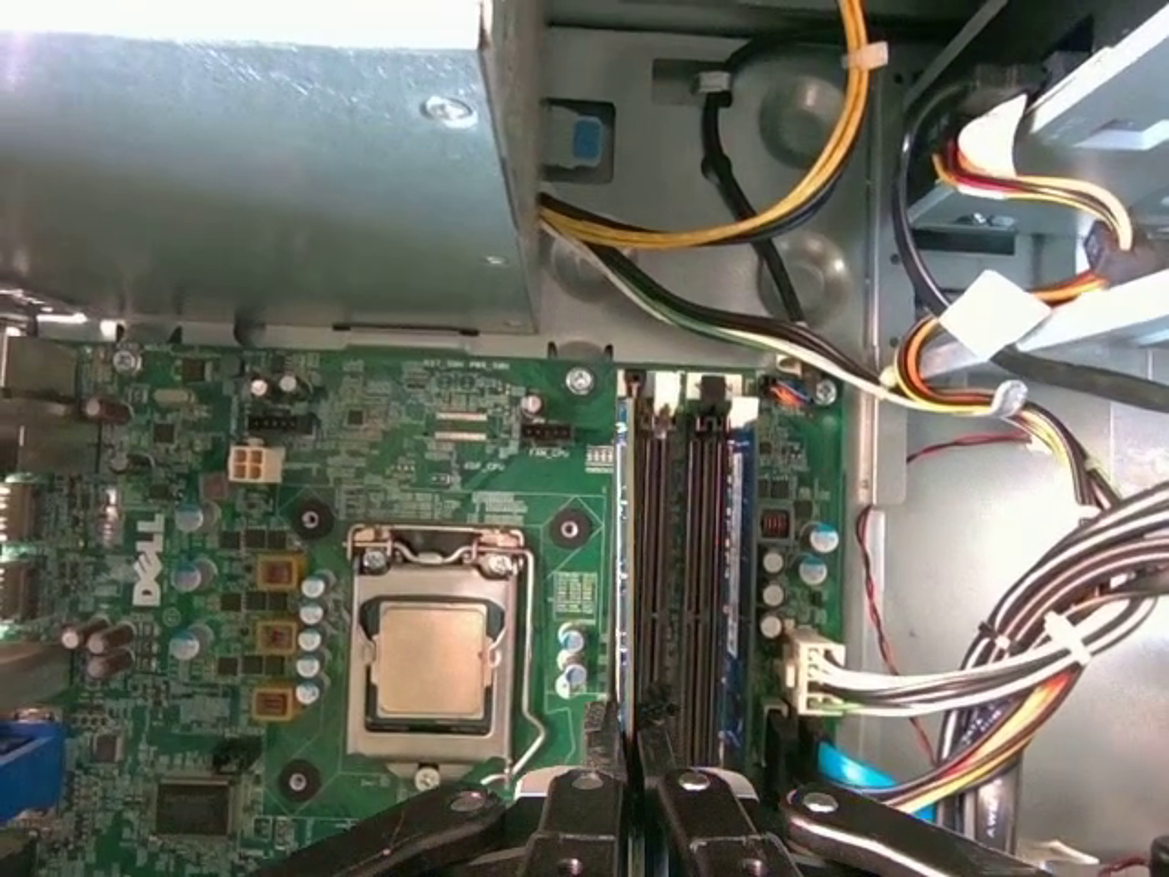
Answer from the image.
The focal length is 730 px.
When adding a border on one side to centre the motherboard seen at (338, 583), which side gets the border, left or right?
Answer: Left
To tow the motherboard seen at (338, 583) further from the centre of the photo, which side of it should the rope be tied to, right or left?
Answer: Left
